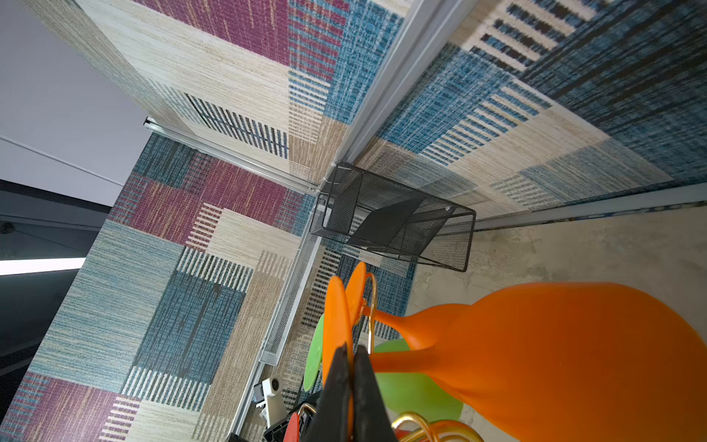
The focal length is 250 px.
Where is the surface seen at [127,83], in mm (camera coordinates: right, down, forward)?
(-492, -280, 551)

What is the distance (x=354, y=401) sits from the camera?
73mm

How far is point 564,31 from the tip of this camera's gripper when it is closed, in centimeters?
30.2

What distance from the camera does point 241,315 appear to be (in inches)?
30.32

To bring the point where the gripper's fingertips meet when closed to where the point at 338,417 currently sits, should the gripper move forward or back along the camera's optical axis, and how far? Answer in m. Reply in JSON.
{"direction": "back", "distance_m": 0.032}

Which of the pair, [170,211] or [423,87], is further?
[170,211]

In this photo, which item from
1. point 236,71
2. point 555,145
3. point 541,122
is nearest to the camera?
point 541,122

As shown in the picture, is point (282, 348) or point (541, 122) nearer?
point (541, 122)

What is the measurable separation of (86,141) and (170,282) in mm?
1869

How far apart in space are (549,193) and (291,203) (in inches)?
27.12

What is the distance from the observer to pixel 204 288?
2.468 ft

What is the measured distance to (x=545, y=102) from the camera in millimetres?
285

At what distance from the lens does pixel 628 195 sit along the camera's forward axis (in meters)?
0.365

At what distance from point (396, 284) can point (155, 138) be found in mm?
905

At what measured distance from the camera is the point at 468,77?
0.947 feet

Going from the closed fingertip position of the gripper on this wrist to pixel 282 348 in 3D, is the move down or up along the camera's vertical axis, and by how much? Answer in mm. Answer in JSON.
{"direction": "down", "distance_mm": 288}

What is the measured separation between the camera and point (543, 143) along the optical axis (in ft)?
1.127

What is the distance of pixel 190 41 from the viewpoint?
355 millimetres

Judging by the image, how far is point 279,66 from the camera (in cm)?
35.5

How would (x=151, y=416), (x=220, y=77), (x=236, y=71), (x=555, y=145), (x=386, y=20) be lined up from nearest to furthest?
(x=386, y=20) < (x=555, y=145) < (x=236, y=71) < (x=220, y=77) < (x=151, y=416)

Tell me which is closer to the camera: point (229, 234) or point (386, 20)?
point (386, 20)

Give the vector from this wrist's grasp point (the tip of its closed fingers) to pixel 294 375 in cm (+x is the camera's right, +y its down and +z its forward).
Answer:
(-17.3, 41.7, 69.3)

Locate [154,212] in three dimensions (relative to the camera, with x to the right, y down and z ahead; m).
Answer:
(-0.583, -0.016, 0.744)

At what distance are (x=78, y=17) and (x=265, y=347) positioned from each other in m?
0.727

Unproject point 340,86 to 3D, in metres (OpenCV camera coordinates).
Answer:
(-0.013, -0.179, 0.361)

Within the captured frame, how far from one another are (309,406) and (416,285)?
468mm

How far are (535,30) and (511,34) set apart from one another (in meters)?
0.018
